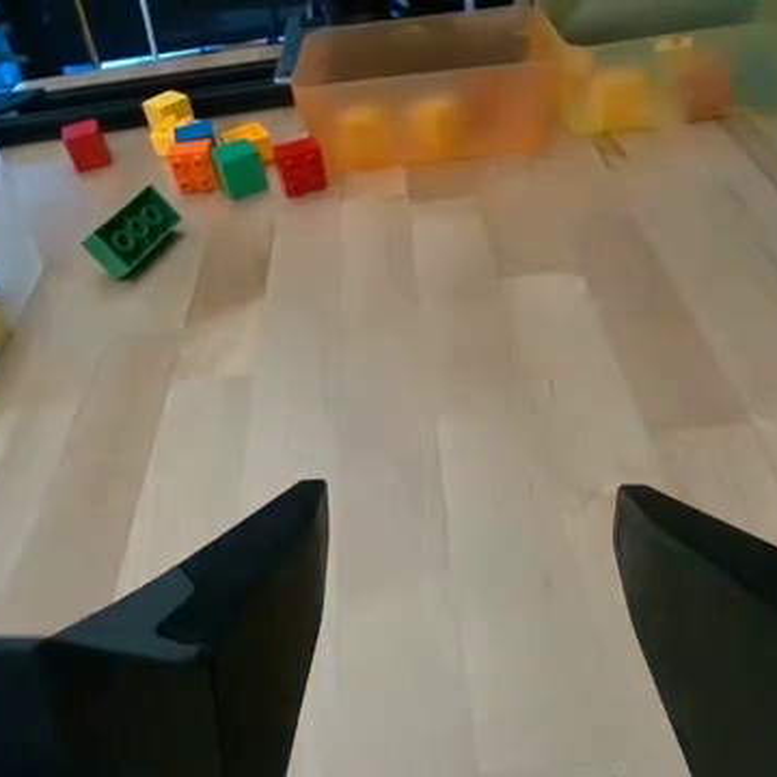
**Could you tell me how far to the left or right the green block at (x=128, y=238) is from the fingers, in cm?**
left 18 centimeters

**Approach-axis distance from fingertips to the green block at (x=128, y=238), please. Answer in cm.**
37 centimeters

